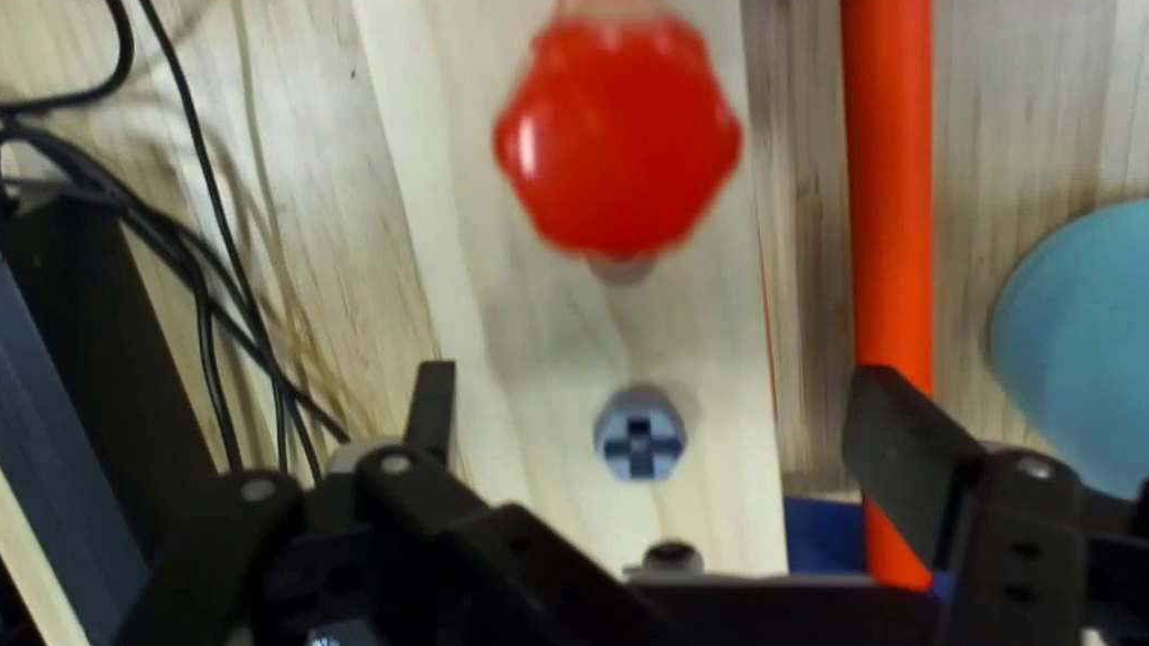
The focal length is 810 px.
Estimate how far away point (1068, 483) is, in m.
0.12
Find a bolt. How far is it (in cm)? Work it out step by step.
Position in the image: (639, 436)
Edges: (639, 385), (639, 482)
Apparent size = 482 - 385 = 97 px
Actual size ≈ 2.0 cm
Distance = focal length × actual size / apparent size = 810 × 2.0 / 97 = 16.7 cm
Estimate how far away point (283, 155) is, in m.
0.29
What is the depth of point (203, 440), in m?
0.34
